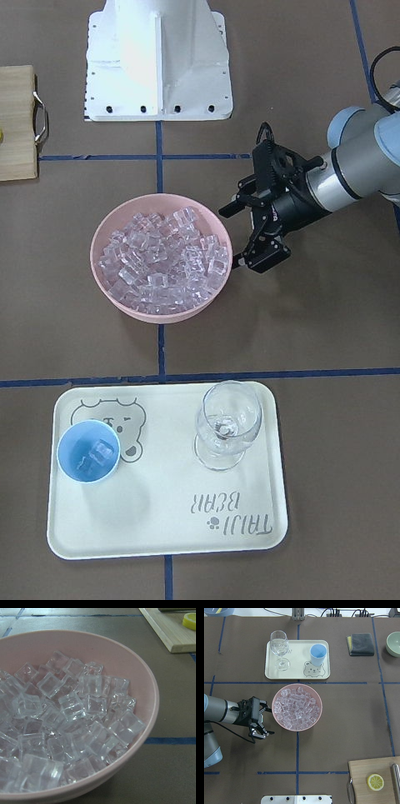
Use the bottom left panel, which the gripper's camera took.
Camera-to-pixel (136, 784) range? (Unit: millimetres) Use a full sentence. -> The camera sees pixel (136, 784) at a depth of 203 millimeters.
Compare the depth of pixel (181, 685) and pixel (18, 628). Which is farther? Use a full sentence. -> Out of pixel (181, 685) and pixel (18, 628), the one further from the camera is pixel (18, 628).
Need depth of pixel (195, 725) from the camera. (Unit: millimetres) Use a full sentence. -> Pixel (195, 725) is at a depth of 262 millimeters.
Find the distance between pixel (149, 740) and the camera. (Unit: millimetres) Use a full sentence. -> From the lens, pixel (149, 740) is about 243 millimeters away.
